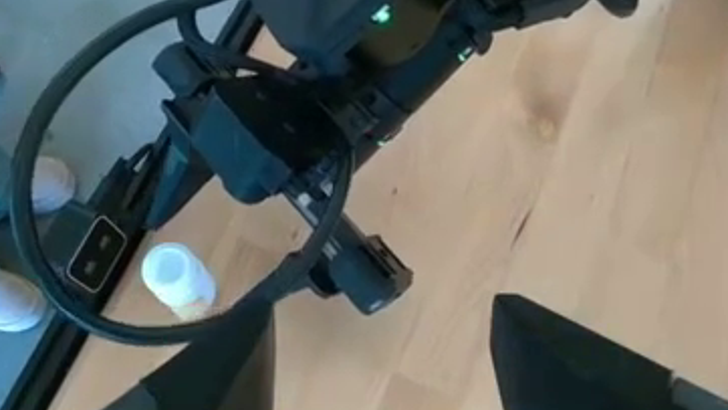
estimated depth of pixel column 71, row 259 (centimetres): 39
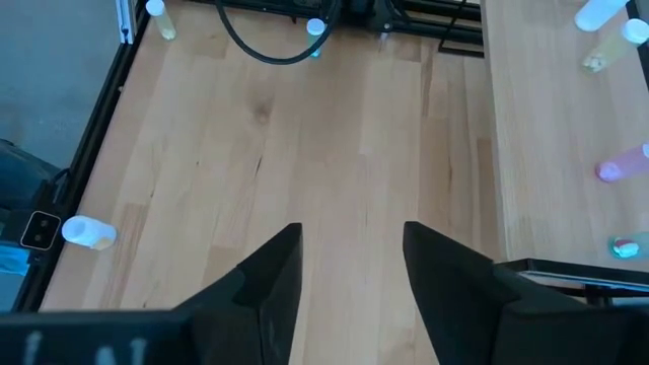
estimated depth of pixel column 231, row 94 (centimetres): 52
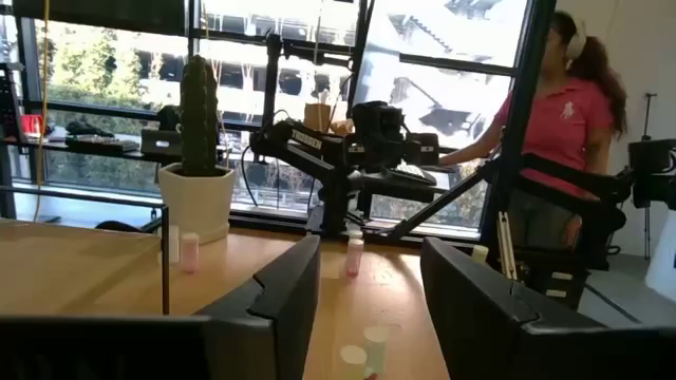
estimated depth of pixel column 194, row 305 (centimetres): 48
